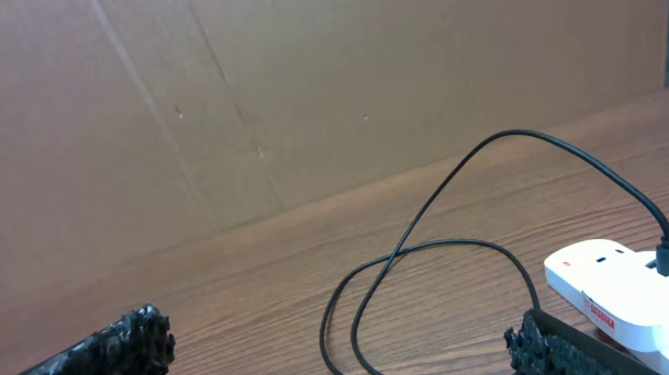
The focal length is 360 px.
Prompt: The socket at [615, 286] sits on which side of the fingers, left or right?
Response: It's right for the socket at [615, 286].

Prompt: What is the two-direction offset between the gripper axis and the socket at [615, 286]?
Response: You'd move 0.173 m to the right and 0.078 m down.

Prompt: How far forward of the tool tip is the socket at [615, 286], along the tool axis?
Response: That'd be 0.114 m.

